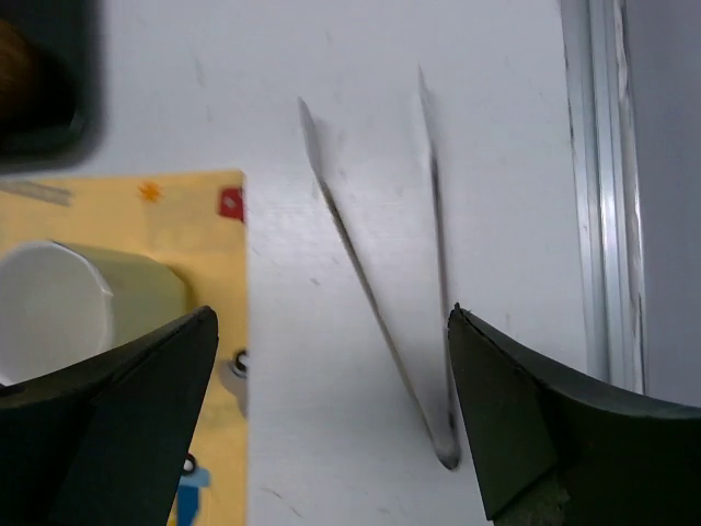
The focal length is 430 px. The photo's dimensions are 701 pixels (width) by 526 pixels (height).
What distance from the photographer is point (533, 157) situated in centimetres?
30.6

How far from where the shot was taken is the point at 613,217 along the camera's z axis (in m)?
0.303

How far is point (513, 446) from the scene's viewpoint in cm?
9.2

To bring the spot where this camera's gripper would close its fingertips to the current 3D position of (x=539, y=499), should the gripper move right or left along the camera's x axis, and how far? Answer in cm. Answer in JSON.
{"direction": "right", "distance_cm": 4.2}

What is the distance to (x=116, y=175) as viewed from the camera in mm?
339

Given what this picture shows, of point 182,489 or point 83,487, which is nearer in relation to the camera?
point 83,487

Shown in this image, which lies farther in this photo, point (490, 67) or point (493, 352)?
point (490, 67)

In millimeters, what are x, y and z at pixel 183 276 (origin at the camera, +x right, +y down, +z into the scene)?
(-129, 6, 330)

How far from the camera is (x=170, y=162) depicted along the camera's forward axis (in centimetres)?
33.5

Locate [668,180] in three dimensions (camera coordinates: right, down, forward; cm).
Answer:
(22.5, -6.3, 30.0)

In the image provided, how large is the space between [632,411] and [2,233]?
1.437 ft

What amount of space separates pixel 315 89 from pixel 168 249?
16.8cm

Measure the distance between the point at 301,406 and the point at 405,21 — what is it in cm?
29.8

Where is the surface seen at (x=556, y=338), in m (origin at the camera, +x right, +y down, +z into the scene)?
(0.146, 0.049, 0.302)

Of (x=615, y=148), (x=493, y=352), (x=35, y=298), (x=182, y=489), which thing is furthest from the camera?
(x=182, y=489)

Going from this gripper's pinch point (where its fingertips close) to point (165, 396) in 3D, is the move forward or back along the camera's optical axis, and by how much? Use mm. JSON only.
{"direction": "back", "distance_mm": 41}

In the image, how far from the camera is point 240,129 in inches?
12.99

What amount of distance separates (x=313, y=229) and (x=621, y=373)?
24.5 centimetres

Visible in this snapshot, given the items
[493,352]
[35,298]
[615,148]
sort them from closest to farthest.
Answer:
1. [493,352]
2. [35,298]
3. [615,148]

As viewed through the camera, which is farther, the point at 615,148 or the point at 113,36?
the point at 113,36

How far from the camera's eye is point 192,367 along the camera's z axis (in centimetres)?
12.5

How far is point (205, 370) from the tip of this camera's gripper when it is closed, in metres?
0.045

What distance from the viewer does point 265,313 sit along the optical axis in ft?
1.060

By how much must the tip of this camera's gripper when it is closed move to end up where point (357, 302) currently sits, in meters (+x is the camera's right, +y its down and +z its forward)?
(0.011, 0.008, 0.166)

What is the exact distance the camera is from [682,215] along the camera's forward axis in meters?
0.294

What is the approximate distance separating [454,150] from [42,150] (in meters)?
0.325

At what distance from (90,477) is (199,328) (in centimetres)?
5.7
